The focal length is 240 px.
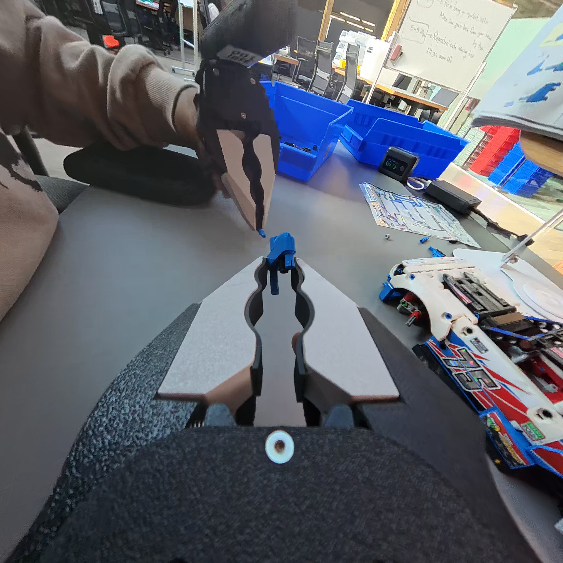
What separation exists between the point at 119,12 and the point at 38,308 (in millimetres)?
4967

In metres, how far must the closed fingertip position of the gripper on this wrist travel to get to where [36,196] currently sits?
0.232

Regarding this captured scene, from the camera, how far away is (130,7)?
3413mm

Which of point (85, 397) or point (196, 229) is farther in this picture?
point (196, 229)

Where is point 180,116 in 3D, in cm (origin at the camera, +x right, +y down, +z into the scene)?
(-11.2, -18.4, 26.4)

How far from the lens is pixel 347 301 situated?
3.85 inches

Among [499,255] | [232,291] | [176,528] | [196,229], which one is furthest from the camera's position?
[499,255]

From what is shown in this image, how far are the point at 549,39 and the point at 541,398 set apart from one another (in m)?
0.377

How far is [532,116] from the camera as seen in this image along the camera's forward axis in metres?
0.257

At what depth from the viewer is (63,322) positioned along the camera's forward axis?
0.171 metres

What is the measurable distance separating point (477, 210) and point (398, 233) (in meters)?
0.288

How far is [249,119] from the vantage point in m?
0.246

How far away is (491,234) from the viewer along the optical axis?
1.580 feet

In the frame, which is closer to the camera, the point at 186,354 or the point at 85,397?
the point at 186,354

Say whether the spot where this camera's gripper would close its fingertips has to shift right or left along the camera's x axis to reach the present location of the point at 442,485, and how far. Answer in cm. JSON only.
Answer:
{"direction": "right", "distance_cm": 3.0}

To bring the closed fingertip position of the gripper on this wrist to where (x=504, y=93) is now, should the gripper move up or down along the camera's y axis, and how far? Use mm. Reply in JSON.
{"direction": "up", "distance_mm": 206}

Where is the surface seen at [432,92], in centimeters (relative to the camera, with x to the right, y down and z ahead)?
(212.5, -267.1, 333.3)

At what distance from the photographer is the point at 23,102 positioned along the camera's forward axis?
0.267 m

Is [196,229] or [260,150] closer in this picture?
[260,150]

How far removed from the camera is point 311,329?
0.084 m

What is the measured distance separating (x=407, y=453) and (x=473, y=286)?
24.8cm

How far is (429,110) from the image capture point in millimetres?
2935

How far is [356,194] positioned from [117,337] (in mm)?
451

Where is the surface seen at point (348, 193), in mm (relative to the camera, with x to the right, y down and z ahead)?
(131, -171, 461)

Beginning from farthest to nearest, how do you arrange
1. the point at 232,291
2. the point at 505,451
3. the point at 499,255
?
the point at 499,255, the point at 505,451, the point at 232,291

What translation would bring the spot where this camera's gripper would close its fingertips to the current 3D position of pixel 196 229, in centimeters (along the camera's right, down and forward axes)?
(-10.1, -4.8, 12.8)

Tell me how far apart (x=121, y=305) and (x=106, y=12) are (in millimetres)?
4803
